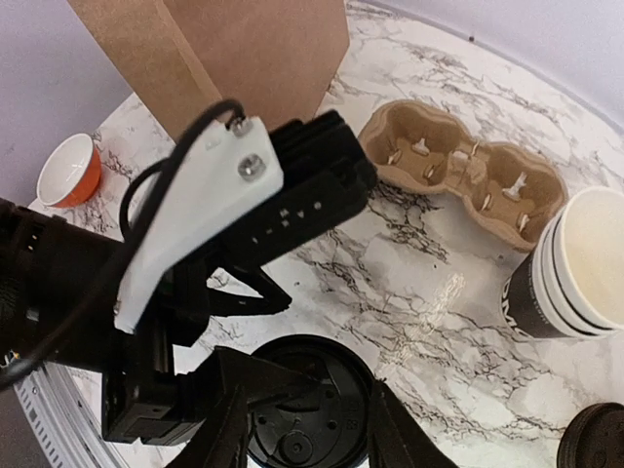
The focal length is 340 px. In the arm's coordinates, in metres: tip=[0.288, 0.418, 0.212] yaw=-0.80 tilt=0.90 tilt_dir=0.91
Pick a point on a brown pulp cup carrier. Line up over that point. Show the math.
Brown pulp cup carrier: pixel (423, 151)
Spot straight below the gripper: (346, 384)
Error right in the picture ≈ 0.098 m
Error up in the picture ≈ 0.227 m
Picture right, in the arm's axes = (cos(yaw), sin(yaw)) = (cos(-0.80), sin(-0.80)) = (0.697, -0.717)
Picture up, in the arm's axes = (-sin(yaw), cos(yaw)) = (0.717, 0.697)
Move = error right × picture right + error up × picture up = 0.098 × (0.697, -0.717) + 0.227 × (0.717, 0.697) = (0.231, 0.088) m
Target = tip + move = (0.288, 0.418) + (0.231, 0.088) = (0.519, 0.506) m
Distance to move = √(0.231² + 0.088²) = 0.247 m
Lined up to begin with (within 0.02 m)? 0.247 ≥ 0.02, so no
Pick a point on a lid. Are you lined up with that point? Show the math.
Lid: pixel (317, 429)
Spot straight below the gripper: (346, 384)
Error right in the picture ≈ -0.007 m
Error up in the picture ≈ -0.021 m
Picture right, in the arm's axes = (cos(yaw), sin(yaw)) = (cos(-0.80), sin(-0.80)) = (0.697, -0.717)
Picture up, in the arm's axes = (-sin(yaw), cos(yaw)) = (0.717, 0.697)
Move = error right × picture right + error up × picture up = -0.007 × (0.697, -0.717) + (-0.021) × (0.717, 0.697) = (-0.020, -0.010) m
Target = tip + move = (0.288, 0.418) + (-0.020, -0.010) = (0.268, 0.408) m
Distance to move = √((-0.020)² + (-0.010)²) = 0.022 m
Lined up (within 0.02 m)? 0.022 ≥ 0.02, so no
